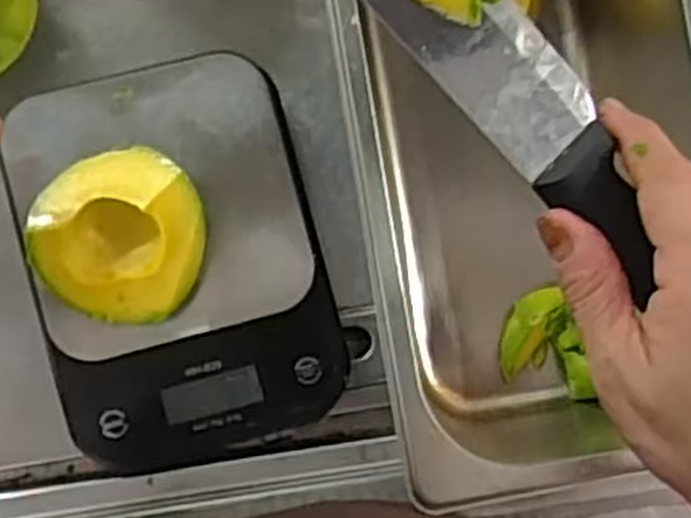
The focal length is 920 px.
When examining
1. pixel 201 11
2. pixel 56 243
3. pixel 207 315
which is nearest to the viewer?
pixel 56 243

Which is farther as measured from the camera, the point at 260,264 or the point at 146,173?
the point at 260,264

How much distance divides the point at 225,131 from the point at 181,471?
176 millimetres

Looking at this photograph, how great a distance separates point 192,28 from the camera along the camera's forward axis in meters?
0.508

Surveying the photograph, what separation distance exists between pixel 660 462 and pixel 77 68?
1.203 ft

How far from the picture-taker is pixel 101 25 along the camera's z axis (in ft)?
1.650

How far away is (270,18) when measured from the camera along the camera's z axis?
1.651ft

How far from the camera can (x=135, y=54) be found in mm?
506

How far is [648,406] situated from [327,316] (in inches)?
8.75

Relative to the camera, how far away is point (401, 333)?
1.302ft

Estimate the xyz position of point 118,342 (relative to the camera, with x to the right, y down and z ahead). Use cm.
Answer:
(-11.2, 4.1, 45.8)

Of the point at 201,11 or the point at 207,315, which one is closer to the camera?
the point at 207,315

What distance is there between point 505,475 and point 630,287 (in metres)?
0.135

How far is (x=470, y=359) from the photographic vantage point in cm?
49.8

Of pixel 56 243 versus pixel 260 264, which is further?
pixel 260 264

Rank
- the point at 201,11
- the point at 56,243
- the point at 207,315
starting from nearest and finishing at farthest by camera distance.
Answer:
the point at 56,243 → the point at 207,315 → the point at 201,11

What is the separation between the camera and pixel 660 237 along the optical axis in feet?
0.911

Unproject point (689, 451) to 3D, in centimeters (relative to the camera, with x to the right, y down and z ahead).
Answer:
(10.3, 5.8, 27.2)

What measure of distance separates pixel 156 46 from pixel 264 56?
60 millimetres

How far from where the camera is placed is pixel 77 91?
0.463 meters

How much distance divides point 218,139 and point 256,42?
75mm

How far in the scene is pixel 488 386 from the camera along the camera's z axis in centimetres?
49.5

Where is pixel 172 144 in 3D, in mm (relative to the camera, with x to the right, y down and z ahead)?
(-85, -57, 459)
